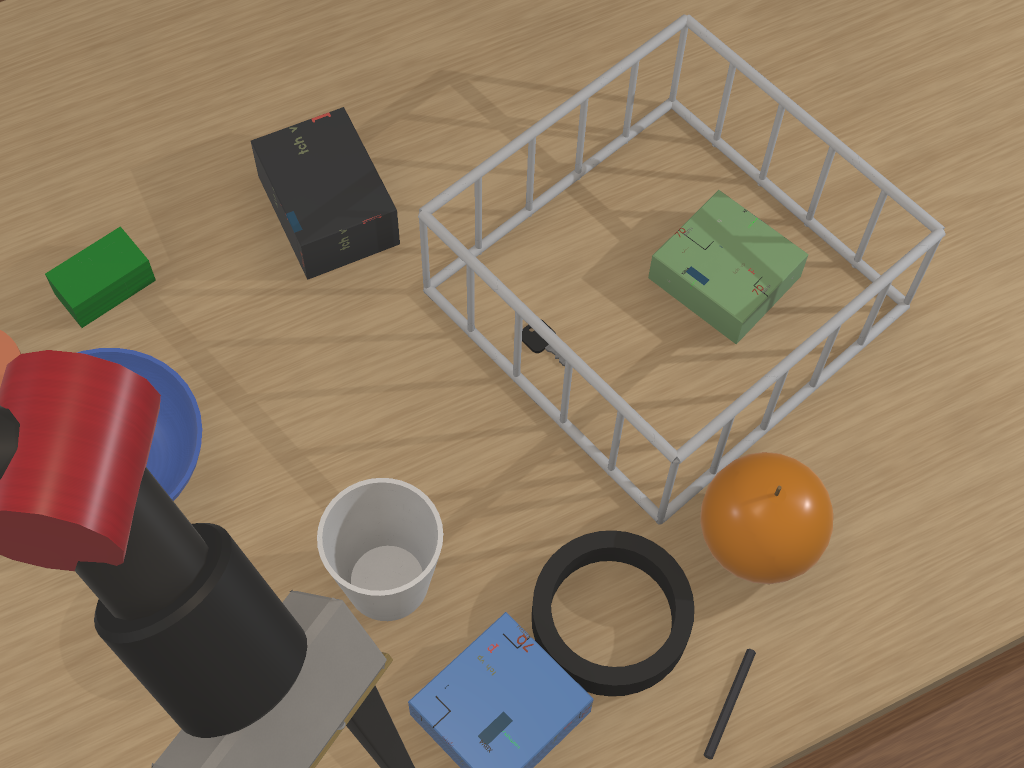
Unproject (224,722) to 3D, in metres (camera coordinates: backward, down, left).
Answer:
(-0.691, 0.148, 0.126)

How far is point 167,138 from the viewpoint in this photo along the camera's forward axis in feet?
3.73

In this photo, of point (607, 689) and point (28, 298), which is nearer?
point (607, 689)

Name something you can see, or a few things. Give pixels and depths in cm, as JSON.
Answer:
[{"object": "cup", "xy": [381, 546], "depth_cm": 99.5}, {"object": "box", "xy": [500, 701], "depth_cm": 92.4}]

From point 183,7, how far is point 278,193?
8.72 inches

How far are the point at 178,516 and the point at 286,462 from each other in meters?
0.35

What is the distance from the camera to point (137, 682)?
95.7 cm

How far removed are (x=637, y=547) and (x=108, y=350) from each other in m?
0.36

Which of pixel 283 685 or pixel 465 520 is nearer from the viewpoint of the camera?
pixel 283 685

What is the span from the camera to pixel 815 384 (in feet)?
3.42

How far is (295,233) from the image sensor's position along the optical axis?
1.05 metres

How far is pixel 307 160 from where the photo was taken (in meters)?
1.08

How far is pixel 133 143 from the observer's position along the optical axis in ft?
3.73

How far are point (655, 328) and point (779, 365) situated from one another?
5.62 inches

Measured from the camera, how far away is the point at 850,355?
105.8 cm

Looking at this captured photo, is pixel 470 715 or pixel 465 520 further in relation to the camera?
pixel 465 520

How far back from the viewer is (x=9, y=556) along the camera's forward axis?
0.66 m

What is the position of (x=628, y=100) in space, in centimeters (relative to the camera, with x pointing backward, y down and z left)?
(-109.7, -19.7, -8.1)
